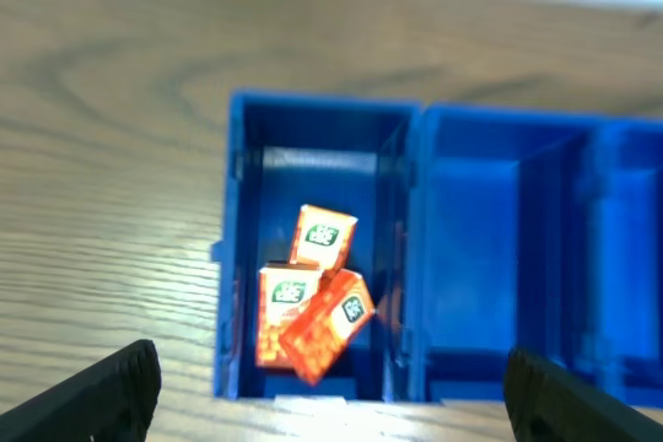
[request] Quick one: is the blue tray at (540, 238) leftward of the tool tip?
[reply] no
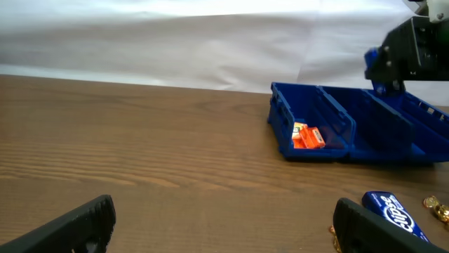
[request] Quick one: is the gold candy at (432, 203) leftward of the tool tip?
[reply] no
